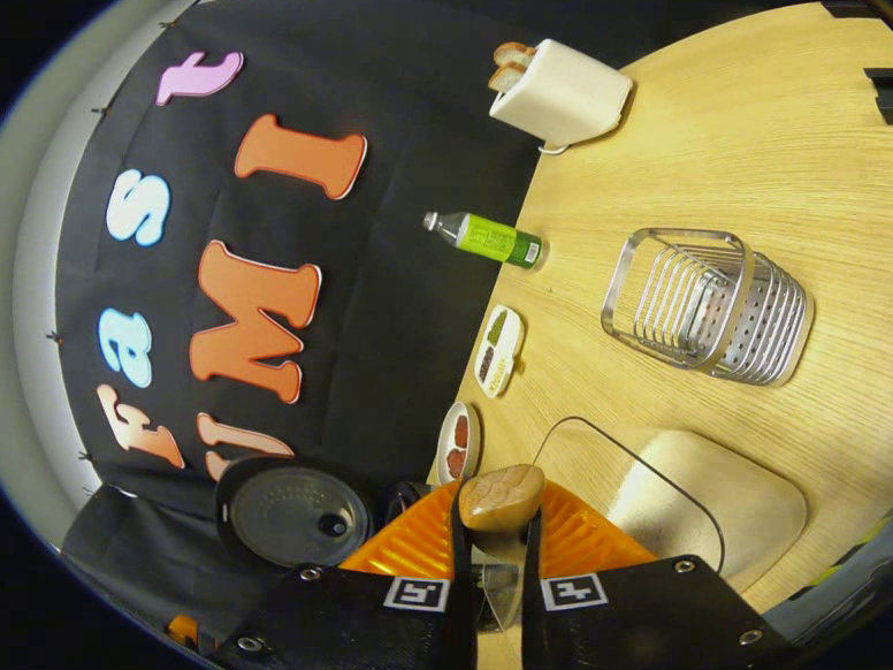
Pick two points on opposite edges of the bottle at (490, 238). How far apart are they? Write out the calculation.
True size ~ 17.6 cm
Endpoints: (424, 219), (541, 254)
Apparent size = sqrt((541 - 424)**2 + (254 - 219)**2) = 122 px
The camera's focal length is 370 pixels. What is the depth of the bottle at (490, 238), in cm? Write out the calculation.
Depth = focal length * true size / apparent size = 370 * 17.6 / 122 = 53.4 cm
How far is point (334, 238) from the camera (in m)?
0.664
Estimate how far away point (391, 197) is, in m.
0.665
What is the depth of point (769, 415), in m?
0.154
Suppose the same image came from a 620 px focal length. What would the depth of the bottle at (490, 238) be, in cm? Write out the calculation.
Depth = focal length * true size / apparent size = 620 * 17.6 / 122 = 89.4 cm
